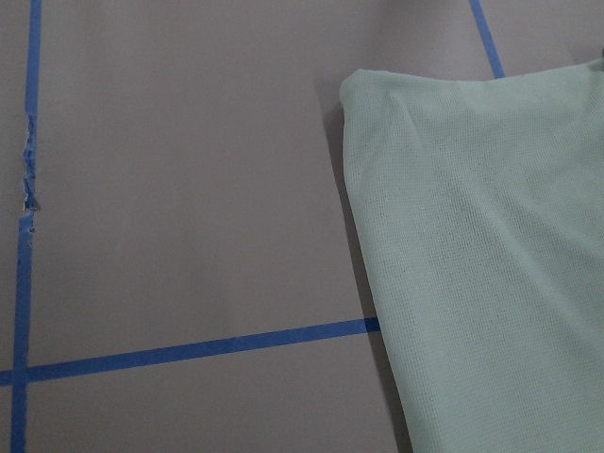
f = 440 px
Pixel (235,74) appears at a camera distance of 14.7 inches.
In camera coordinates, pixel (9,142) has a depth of 13.5 inches.
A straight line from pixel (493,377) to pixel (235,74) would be 12.2 inches long.
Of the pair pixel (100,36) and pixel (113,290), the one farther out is pixel (100,36).
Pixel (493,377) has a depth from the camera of 12.0 inches.
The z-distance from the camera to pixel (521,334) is 12.4 inches.
